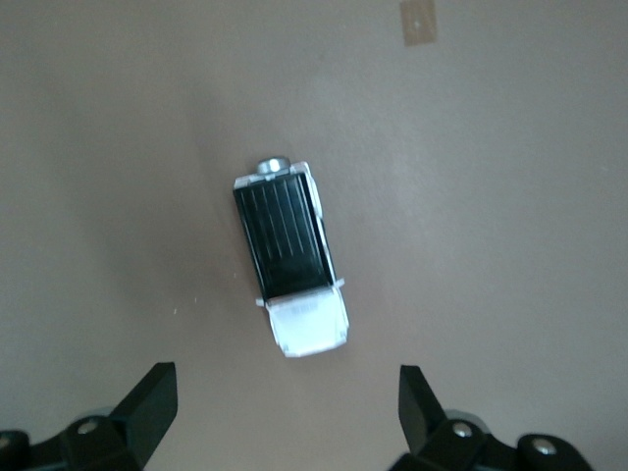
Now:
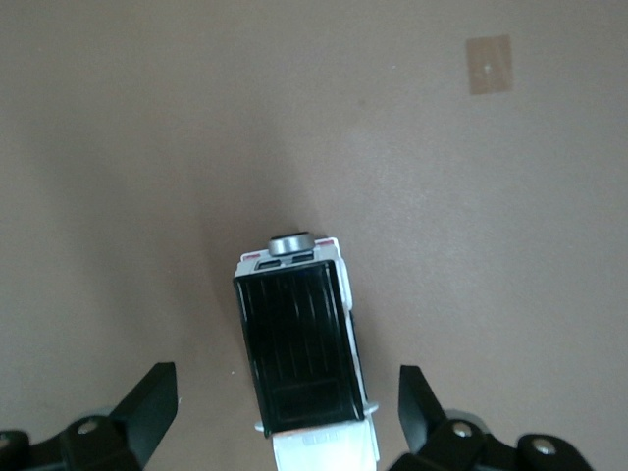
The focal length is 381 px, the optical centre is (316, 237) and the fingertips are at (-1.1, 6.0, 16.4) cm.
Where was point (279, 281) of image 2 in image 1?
[265, 190]
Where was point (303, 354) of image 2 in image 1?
[285, 241]
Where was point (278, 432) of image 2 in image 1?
[272, 297]
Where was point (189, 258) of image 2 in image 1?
[193, 187]
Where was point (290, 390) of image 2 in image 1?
[279, 267]
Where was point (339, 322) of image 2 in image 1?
[310, 217]
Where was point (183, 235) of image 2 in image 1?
[186, 169]
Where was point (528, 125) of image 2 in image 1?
[451, 68]
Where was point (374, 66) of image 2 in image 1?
[328, 26]
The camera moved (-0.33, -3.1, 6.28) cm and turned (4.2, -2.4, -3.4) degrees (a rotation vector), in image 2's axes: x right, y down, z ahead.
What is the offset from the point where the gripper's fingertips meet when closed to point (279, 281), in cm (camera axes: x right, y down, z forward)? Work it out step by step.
Match in image 1: (265, 190)
Lens distortion: small
With the camera's turn undone = (265, 190) rotated by (-4.2, 2.4, 3.4) degrees = (283, 216)
Shift in y = 216 - 281 = -65 px
Pixels from centre = 216 - 237 = -21 px
Depth = (focal length * move down - pixels from centre * move ahead) / shift = (381 * (-3.1) - (-21) * 6.28) / (-65) = (-1181.1 - (-131.88)) / (-65) = -1049.22 / (-65) = 16.1 cm
Right of the camera = (x - centre x) * depth / focal length = (279 - 316) * 16.1 / 381 = -1.6 cm
Down from the camera = (y - centre y) * depth / focal length = (281 - 237) * 16.1 / 381 = 1.9 cm
Offset = (right, down, depth) - fingertips = (-1.6, 1.9, 16.1) - (-1.1, 6.0, 16.4) = (-0.5, -4.1, -0.3) cm
Between the fingers? no
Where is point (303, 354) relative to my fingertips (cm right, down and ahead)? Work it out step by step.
Match in image 1: (285, 241)
Lens distortion: small
With the camera's turn undone = (285, 241) rotated by (-4.2, 2.4, 3.4) degrees = (300, 268)
Shift in y = 268 - 354 = -86 px
Pixels from centre = 268 - 237 = 31 px
Depth = (focal length * move down - pixels from centre * move ahead) / shift = (381 * (-3.1) - 31 * 6.28) / (-86) = (-1181.1 - 194.68) / (-86) = -1375.78 / (-86) = 16.0 cm
Right of the camera = (x - centre x) * depth / focal length = (303 - 316) * 16.0 / 381 = -0.5 cm
Down from the camera = (y - centre y) * depth / focal length = (354 - 237) * 16.0 / 381 = 4.9 cm
Offset = (right, down, depth) - fingertips = (-0.5, 4.9, 16.0) - (-1.1, 6.0, 16.4) = (0.6, -1.1, -0.4) cm
Between the fingers? maybe
